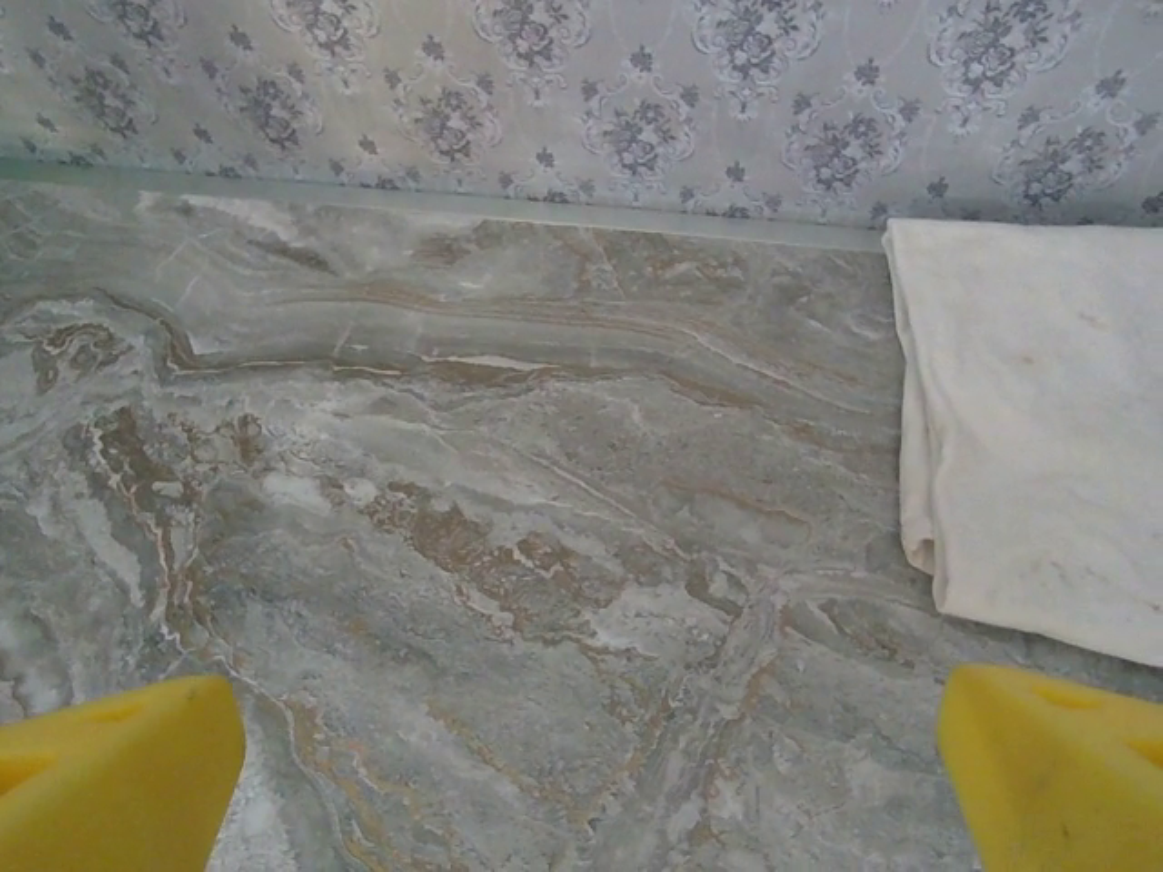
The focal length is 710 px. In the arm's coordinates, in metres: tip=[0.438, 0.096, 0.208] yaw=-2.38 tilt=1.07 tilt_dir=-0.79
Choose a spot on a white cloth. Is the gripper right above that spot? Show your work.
White cloth: at (1027, 326)
Where the gripper would land: (614, 853)
Error right in the image ≈ 0.209 m
Error up in the image ≈ 0.216 m
Image right, in the arm's axes = (cos(yaw), sin(yaw)) = (cos(-2.38), sin(-2.38)) = (-0.724, -0.690)
Image up, in the arm's axes = (-sin(yaw), cos(yaw)) = (0.690, -0.724)
Move = error right × image right + error up × image up = 0.209 × (-0.724, -0.690) + 0.216 × (0.690, -0.724) = (-0.002, -0.301) m
Goal = tip + move = (0.438, 0.096) + (-0.002, -0.301) = (0.436, -0.205) m
Distance to move = √((-0.002)² + (-0.301)²) = 0.301 m
Lined up (within 0.02 m)? 0.301 ≥ 0.02, so no
